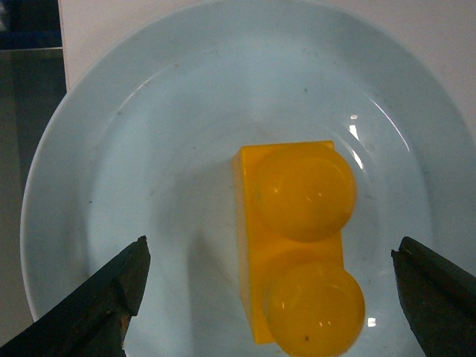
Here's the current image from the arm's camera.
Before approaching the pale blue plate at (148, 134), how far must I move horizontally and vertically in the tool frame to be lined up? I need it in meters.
Shift 0.048 meters left and 0.025 meters up.
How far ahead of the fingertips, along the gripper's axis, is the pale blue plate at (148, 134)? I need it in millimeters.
I'd say 45 millimeters.
